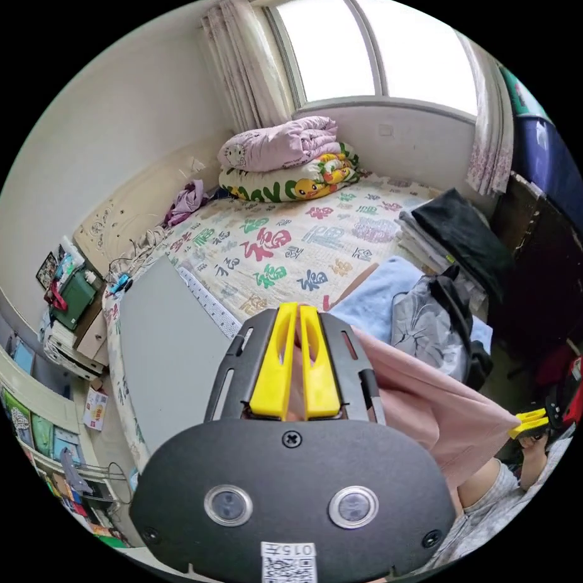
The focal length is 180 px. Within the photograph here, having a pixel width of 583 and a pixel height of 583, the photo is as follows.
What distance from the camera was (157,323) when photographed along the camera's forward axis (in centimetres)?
62.2

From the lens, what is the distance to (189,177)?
1.503 meters

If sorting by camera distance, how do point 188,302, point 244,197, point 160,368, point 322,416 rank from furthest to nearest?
point 244,197 → point 188,302 → point 160,368 → point 322,416

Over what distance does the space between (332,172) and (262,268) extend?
0.765m

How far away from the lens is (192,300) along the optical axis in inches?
25.61

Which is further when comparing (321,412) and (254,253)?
(254,253)

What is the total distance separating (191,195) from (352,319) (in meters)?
1.802

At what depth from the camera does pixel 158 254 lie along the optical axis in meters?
1.109

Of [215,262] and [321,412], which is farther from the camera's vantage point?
[215,262]

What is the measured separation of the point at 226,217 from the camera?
112.2cm

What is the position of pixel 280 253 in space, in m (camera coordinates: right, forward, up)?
(-0.044, 0.703, 0.155)

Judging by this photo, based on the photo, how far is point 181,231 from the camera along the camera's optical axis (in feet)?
4.081

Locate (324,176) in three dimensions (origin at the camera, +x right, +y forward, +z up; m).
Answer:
(0.189, 0.900, 0.676)

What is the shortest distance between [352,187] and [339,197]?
18.4 centimetres

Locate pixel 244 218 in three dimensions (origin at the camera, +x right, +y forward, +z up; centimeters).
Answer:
(-29.0, 102.8, 45.4)

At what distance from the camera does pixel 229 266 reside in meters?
0.733

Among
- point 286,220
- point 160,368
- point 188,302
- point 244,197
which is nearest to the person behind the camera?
point 160,368

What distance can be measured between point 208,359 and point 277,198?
3.284 ft

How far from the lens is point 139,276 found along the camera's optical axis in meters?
1.002

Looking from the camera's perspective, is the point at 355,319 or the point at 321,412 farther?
the point at 355,319

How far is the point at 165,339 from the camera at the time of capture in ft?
1.816

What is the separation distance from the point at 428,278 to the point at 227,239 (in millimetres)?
906

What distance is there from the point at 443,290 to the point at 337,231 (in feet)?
1.719
